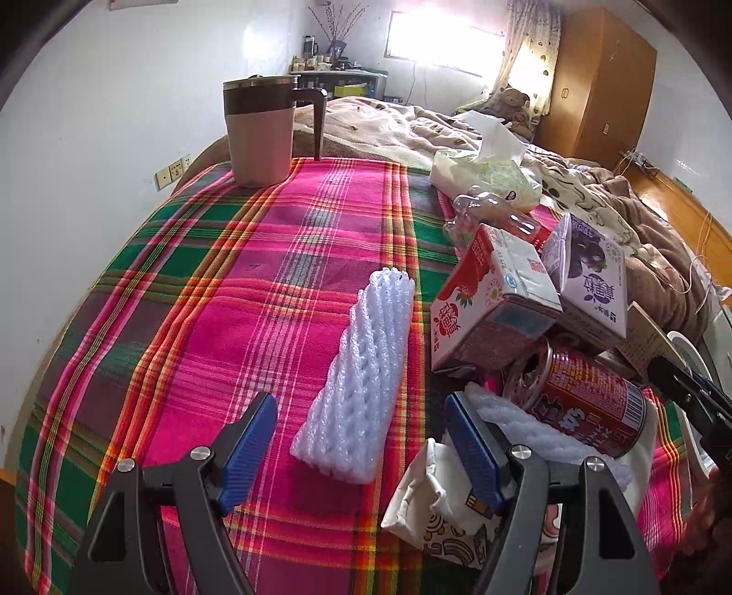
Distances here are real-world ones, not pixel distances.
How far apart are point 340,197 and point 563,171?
0.795 m

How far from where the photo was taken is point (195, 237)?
205 mm

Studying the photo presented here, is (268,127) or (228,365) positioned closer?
(228,365)

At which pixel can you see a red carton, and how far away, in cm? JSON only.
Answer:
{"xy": [485, 311], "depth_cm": 10.7}

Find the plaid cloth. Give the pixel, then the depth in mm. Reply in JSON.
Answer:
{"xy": [256, 284], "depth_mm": 177}

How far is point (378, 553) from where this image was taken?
89 millimetres

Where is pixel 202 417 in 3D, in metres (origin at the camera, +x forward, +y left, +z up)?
(0.118, 0.080, -0.048)

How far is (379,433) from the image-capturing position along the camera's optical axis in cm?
10.3

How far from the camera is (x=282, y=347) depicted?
0.493ft

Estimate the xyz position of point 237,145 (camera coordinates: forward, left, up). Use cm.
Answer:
(24.0, 13.6, 19.1)

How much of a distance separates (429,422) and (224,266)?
0.171 m

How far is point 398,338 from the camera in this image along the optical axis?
0.438 feet

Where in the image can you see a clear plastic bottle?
(485, 211)

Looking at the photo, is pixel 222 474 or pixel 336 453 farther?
pixel 336 453

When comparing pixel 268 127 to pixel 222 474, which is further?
pixel 268 127

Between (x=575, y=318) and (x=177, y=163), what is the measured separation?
145.1 centimetres

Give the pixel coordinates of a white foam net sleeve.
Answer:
[362, 375]

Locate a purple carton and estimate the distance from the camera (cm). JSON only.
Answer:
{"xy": [590, 275], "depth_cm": 10.8}

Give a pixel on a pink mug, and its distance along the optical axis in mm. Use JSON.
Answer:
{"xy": [261, 133], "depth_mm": 232}

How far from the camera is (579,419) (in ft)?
0.322

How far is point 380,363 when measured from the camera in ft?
0.398

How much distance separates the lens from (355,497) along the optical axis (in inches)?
4.16

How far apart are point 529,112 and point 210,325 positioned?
2693 mm
